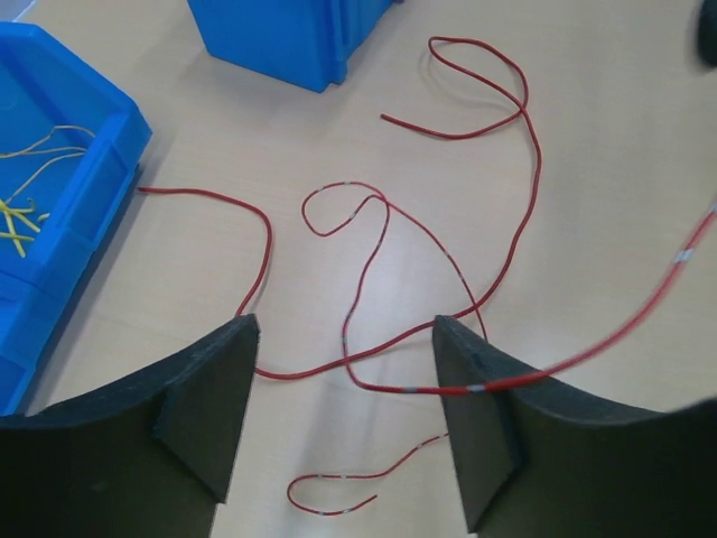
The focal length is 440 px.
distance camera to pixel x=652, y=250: 12 inches
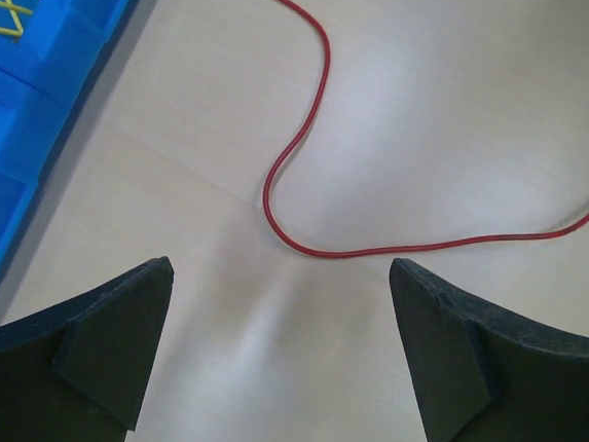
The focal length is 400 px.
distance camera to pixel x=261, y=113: 9 inches
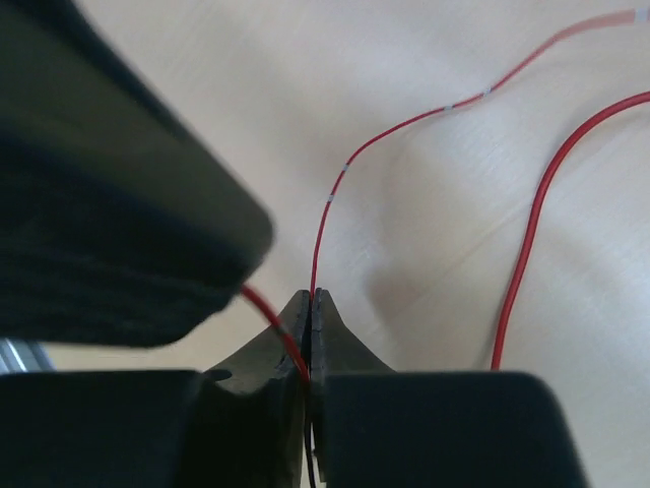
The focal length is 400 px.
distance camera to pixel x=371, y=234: 7 inches
